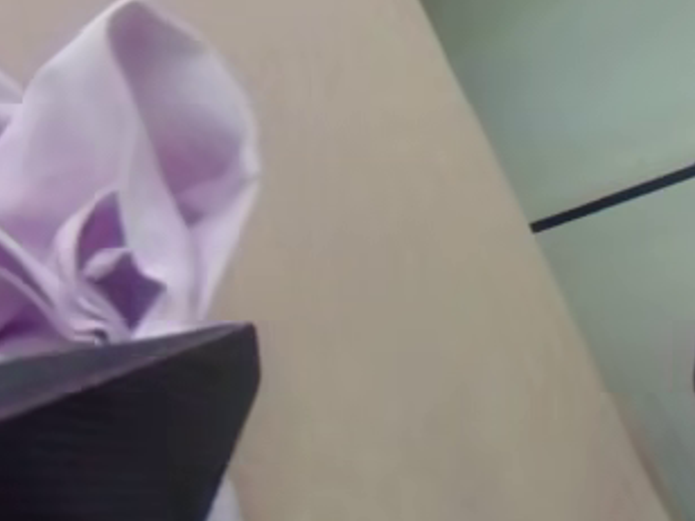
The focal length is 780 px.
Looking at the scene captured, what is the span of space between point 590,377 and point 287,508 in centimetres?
33.7

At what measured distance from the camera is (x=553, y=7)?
1667 mm

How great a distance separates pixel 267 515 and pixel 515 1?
1612 mm

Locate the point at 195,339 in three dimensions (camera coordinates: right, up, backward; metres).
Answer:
(-0.020, -0.010, -0.098)

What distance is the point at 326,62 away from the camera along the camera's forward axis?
17.91 inches

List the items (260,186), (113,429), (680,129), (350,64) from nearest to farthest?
(113,429)
(260,186)
(350,64)
(680,129)

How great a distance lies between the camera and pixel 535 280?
0.575 metres

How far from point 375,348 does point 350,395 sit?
35mm

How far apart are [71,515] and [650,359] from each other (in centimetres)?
194.7

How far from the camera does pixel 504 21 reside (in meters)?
1.743

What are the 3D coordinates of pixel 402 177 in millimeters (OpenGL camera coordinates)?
(34, 52, -480)

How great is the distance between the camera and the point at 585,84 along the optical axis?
168.1 cm

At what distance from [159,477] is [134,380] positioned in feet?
0.046

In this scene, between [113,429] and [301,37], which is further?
[301,37]

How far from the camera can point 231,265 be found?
14.06 inches

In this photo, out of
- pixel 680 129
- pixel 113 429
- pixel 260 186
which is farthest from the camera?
pixel 680 129

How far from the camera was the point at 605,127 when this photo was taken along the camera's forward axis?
1.688 metres

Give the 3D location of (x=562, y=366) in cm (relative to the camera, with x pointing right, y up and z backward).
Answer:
(15.8, -8.2, -56.3)

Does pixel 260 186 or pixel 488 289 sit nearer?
pixel 260 186

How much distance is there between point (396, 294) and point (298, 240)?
0.249 ft

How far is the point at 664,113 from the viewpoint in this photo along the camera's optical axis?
1602 millimetres

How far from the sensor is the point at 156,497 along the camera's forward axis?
0.285ft
